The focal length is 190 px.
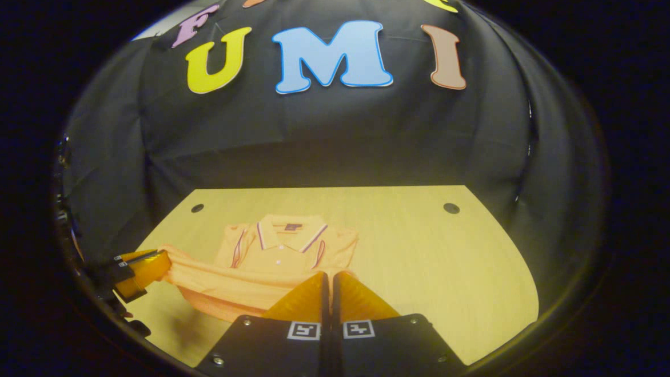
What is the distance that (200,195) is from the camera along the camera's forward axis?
583 millimetres

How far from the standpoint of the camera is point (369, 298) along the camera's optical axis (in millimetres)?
95

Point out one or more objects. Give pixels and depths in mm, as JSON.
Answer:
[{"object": "hem", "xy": [219, 284], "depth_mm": 171}, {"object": "table", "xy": [419, 258], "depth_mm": 327}, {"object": "shirt", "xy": [282, 249], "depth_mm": 364}]

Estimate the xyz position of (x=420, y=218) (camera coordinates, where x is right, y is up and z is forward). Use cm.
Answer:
(22.7, -8.7, 44.1)

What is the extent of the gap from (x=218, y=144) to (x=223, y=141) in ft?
0.10

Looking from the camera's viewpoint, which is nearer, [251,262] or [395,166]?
[251,262]

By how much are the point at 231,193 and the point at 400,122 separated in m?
0.64

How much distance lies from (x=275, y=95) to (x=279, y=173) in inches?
11.70

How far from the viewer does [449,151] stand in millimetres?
542

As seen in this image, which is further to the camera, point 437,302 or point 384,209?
point 384,209

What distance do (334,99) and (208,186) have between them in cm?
63.9

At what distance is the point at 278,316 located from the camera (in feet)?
0.24

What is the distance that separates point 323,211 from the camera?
0.49 meters

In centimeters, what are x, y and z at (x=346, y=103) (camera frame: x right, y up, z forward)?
(3.5, 29.0, 49.7)

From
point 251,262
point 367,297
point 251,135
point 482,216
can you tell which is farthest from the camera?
point 251,135

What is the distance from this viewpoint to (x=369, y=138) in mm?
548

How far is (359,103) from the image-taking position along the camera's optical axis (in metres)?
0.49

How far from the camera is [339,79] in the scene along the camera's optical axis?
46.0 cm
